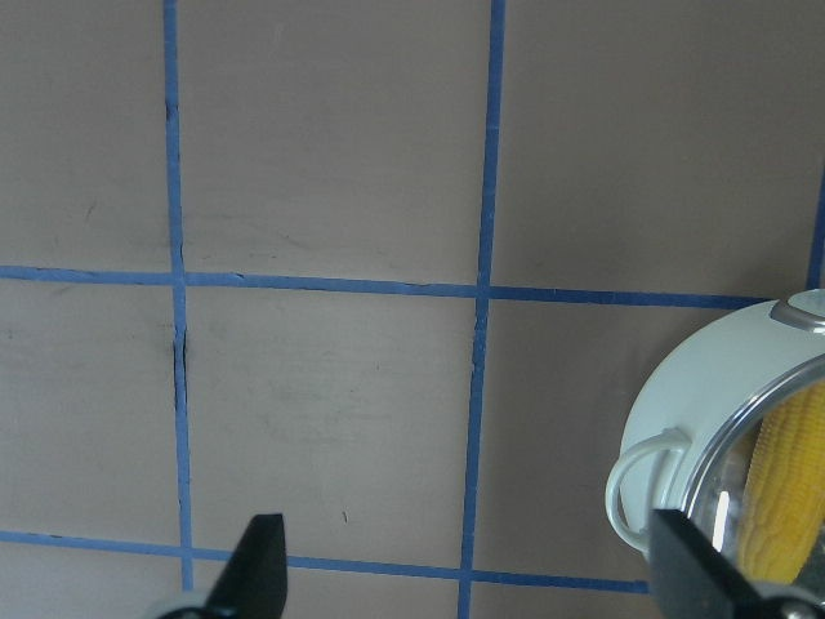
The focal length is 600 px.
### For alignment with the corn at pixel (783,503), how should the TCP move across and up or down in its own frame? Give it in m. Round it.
The gripper should go 0.22 m to the right and 0.08 m down.

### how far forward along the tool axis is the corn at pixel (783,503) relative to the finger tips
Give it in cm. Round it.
Something like 20 cm.

